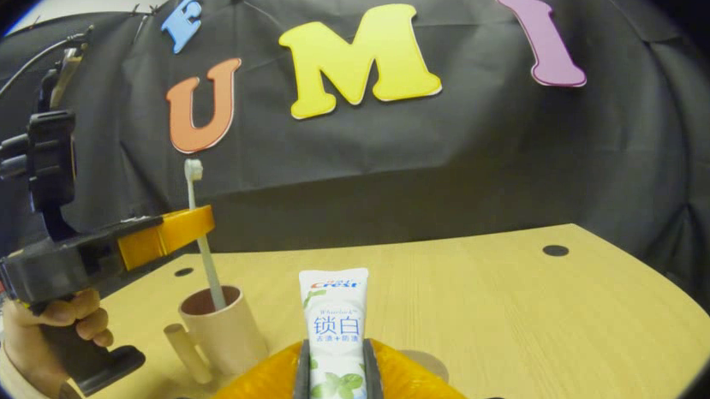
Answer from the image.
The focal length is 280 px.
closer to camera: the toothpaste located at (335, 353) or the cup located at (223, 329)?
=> The toothpaste
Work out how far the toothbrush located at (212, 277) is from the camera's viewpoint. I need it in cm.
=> 23.6 centimetres
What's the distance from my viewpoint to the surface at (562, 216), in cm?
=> 50.1 centimetres
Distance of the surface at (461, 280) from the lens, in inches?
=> 15.3 inches
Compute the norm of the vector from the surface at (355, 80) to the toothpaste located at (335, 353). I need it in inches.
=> 23.1 inches
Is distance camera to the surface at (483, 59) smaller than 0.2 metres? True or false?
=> False
